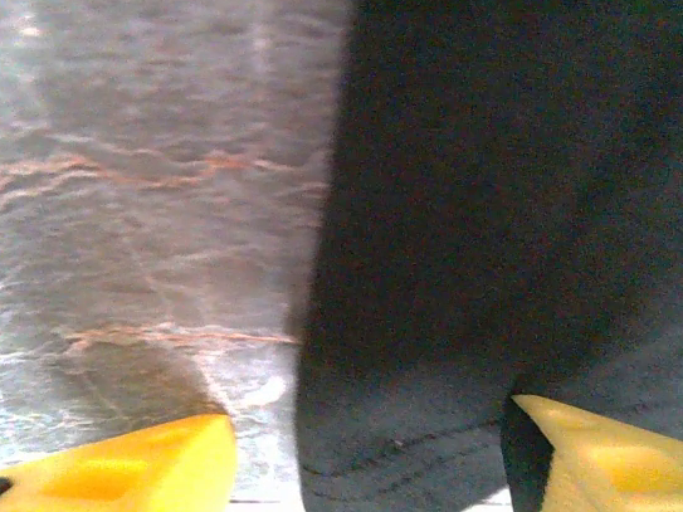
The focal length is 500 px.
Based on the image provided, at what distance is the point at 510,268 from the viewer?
0.075 m

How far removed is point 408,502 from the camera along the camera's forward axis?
12.1 centimetres

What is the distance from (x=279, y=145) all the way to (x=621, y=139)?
1.71 inches

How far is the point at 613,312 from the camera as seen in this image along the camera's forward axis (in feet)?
0.279

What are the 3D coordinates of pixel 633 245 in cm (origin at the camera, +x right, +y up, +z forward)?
(4.5, 0.2, 7.5)

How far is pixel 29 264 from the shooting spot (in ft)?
0.211

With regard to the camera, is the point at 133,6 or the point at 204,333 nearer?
the point at 133,6

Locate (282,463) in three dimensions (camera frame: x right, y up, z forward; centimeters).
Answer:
(-1.3, -4.5, 10.8)

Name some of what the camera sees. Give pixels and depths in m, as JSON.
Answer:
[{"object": "t-shirt", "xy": [542, 188], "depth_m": 0.065}]

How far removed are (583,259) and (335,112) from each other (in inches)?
1.86

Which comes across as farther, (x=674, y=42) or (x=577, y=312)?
(x=577, y=312)

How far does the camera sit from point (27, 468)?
0.071 meters

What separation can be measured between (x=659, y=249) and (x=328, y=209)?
0.054 m

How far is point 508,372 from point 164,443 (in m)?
0.061

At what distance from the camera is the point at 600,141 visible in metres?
0.061

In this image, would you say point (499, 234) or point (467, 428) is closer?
point (499, 234)

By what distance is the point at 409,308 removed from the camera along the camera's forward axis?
0.078m

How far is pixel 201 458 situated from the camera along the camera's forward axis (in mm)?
81
